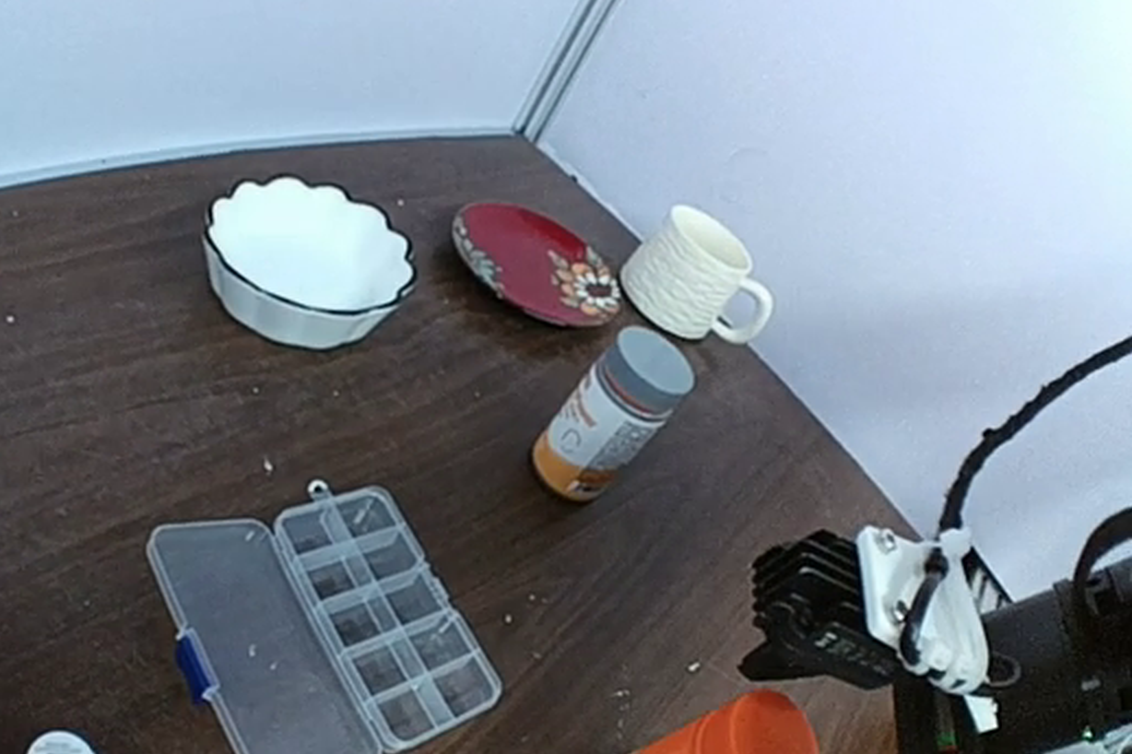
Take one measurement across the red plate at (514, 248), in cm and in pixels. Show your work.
Physical span ≈ 15.7 cm
Edge pixels: (455, 217), (617, 312)
Span in pixels = sqrt((617 - 455)^2 + (312 - 217)^2) = 188 px
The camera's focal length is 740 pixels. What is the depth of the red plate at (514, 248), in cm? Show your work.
Depth = focal length * physical span / span in pixels = 740 * 15.7 / 188 = 61.8 cm
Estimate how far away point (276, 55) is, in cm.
54.6
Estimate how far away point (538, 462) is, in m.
0.456
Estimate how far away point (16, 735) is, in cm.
24.6
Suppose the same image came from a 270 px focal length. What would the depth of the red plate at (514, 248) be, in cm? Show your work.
Depth = focal length * physical span / span in pixels = 270 * 15.7 / 188 = 22.5 cm
